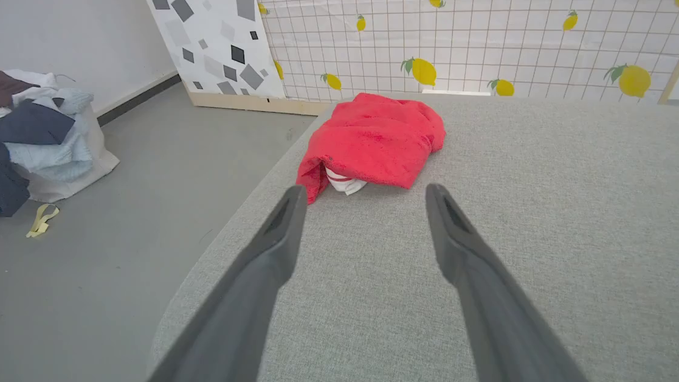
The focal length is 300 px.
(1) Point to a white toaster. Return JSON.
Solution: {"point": null}
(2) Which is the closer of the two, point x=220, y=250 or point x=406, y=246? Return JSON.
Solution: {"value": "point x=406, y=246"}
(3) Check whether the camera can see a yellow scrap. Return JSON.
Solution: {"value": true}
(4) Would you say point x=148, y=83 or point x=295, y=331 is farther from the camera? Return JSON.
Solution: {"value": "point x=148, y=83"}
